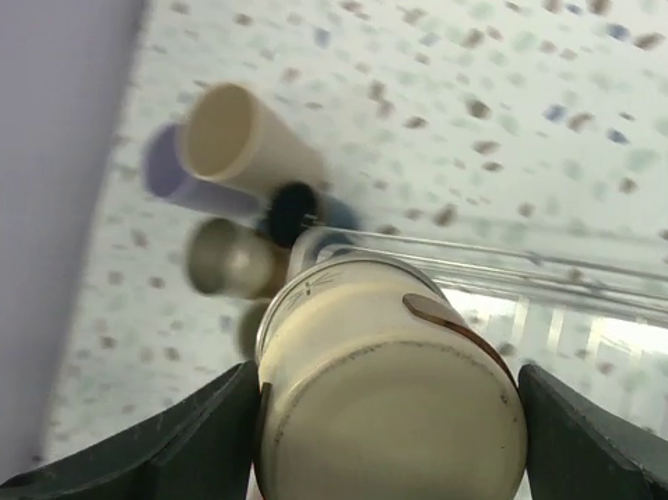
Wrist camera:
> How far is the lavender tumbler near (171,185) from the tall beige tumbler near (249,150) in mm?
153
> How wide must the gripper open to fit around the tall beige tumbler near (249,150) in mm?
102
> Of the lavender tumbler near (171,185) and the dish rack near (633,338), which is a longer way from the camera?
lavender tumbler
